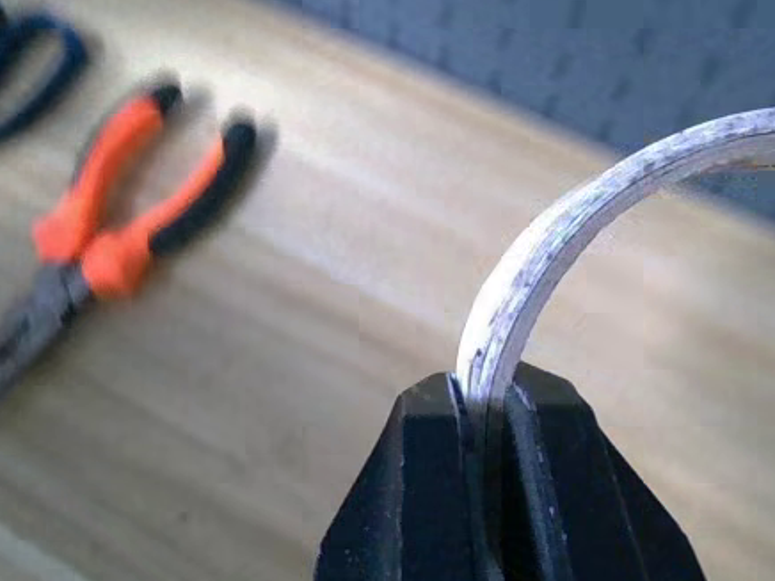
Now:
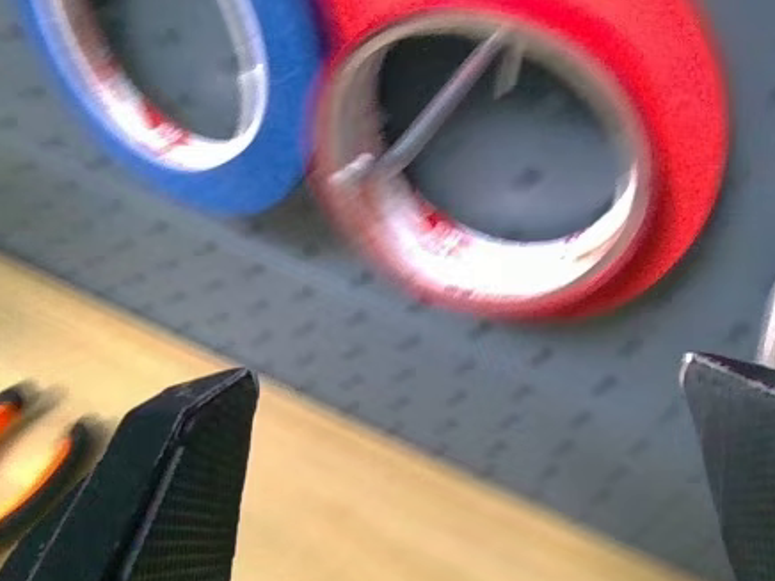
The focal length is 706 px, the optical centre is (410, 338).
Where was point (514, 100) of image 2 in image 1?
out of view
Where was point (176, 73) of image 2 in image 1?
out of view
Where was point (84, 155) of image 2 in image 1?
out of view
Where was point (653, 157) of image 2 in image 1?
out of view
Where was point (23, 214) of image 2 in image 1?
out of view
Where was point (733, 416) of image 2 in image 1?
on the gripper
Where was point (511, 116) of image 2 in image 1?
out of view
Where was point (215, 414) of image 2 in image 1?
on the gripper
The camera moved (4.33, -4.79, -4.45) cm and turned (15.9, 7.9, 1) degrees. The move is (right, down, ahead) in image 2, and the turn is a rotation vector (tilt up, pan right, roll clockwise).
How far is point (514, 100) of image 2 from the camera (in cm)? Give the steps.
In image 1: out of view, so can't triangulate
Depth ≈ 19.1 cm
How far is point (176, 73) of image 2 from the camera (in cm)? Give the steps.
In image 1: out of view, so can't triangulate
Depth ≈ 23.7 cm
